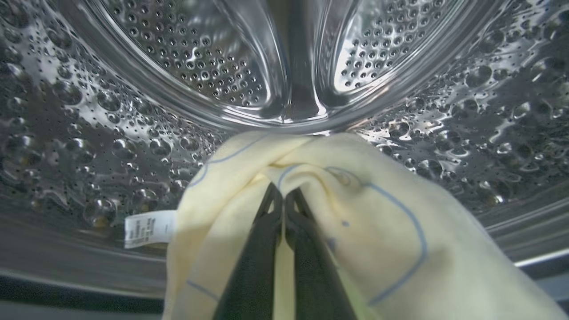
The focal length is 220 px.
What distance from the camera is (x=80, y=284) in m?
0.090

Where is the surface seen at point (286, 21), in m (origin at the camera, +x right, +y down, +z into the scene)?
(0.003, -0.155, 0.251)

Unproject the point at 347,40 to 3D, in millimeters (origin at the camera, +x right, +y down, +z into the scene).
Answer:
(81, -148, 279)

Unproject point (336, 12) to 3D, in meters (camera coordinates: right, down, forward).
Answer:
(0.061, -0.167, 0.252)

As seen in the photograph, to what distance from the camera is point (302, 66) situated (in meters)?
0.293

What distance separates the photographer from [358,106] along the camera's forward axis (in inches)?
13.28

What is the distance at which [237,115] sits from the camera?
0.329 metres

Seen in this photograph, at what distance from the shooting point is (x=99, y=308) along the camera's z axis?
0.090 metres

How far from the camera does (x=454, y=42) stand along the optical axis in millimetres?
268

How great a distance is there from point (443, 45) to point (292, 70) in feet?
0.659

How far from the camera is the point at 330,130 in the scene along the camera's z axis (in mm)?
345

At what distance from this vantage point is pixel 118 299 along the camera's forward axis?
0.324 feet

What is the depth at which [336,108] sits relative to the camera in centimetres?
34.0
